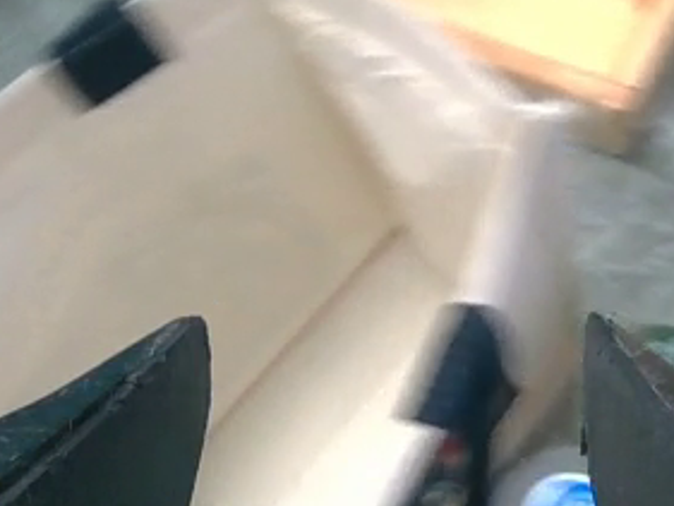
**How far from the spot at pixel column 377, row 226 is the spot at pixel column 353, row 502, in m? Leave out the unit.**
0.15

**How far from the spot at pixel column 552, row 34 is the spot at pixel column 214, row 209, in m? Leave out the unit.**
0.26

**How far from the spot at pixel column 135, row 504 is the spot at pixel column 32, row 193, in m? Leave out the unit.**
0.27

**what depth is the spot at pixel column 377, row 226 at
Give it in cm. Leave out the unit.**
53

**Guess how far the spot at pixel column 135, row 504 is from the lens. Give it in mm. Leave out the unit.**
116

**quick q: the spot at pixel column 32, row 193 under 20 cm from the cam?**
No

